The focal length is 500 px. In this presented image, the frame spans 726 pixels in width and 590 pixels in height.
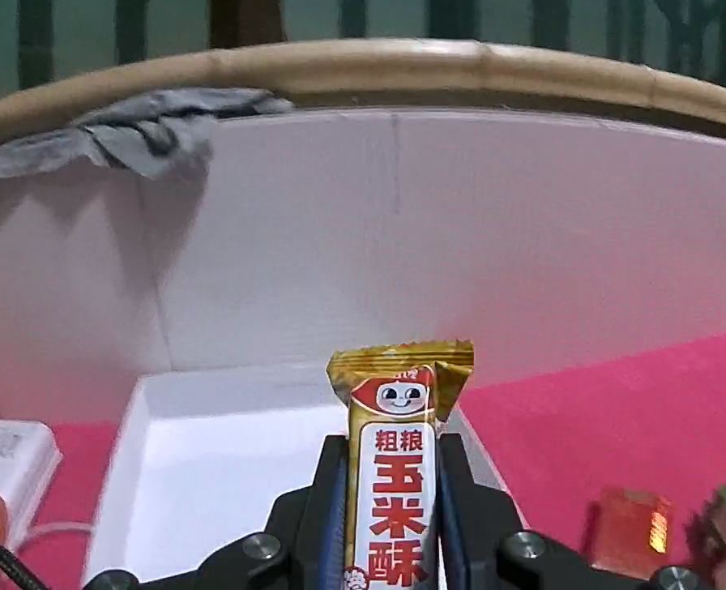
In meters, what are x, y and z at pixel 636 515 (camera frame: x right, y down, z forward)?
(0.183, 0.146, 0.276)

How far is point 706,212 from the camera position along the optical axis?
0.454 m

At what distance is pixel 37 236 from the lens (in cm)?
33.7

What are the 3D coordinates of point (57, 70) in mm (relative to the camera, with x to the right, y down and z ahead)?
(-363, -268, 470)

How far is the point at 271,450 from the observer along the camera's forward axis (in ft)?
1.246

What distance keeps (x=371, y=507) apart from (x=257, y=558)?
32 mm

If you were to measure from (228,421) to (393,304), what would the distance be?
0.174 metres

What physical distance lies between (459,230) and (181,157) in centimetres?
22.6

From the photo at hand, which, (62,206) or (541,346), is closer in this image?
(62,206)

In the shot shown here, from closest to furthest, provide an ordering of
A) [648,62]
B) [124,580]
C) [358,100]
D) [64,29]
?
[124,580] < [358,100] < [64,29] < [648,62]

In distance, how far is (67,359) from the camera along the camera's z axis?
37.9cm

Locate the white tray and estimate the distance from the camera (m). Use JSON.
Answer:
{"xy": [202, 447], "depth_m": 0.380}

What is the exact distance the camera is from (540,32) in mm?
581

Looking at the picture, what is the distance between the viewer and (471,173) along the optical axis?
39.2 centimetres

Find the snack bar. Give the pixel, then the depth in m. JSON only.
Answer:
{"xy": [397, 504], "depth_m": 0.099}

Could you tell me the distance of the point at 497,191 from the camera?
40.2 cm

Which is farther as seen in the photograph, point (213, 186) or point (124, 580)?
point (213, 186)

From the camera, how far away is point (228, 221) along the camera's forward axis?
0.369m

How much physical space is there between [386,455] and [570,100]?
430mm
